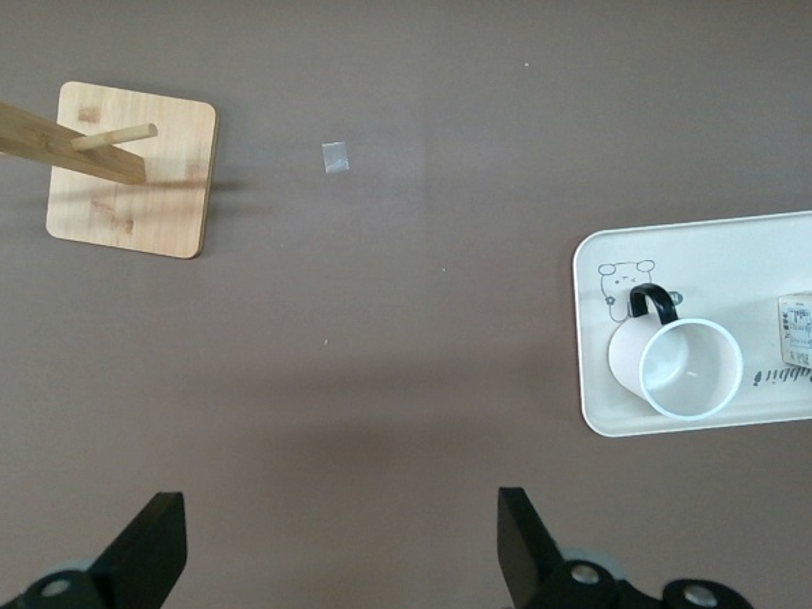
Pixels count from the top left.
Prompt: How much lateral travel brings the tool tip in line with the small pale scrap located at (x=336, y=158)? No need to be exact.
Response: 3cm to the left

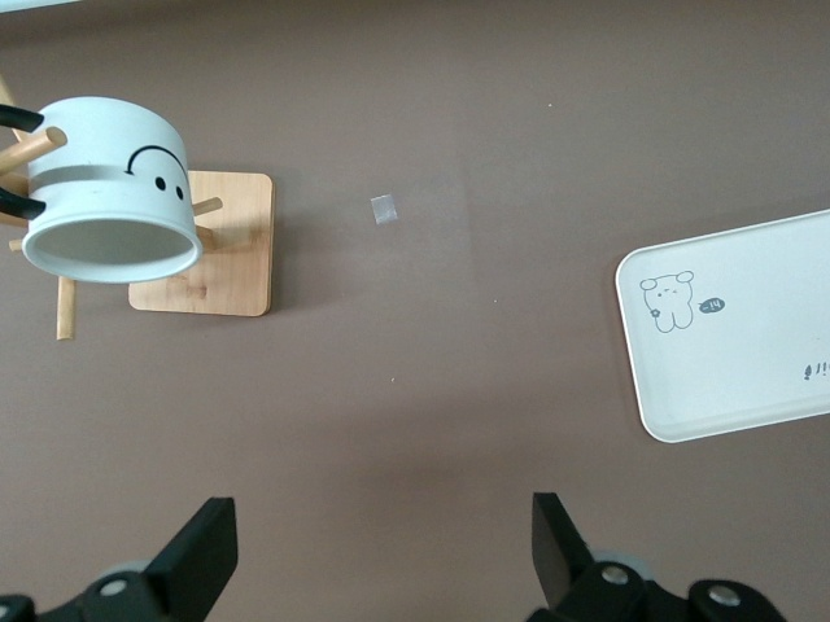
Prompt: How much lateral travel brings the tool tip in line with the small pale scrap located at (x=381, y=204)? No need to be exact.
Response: 3cm to the left

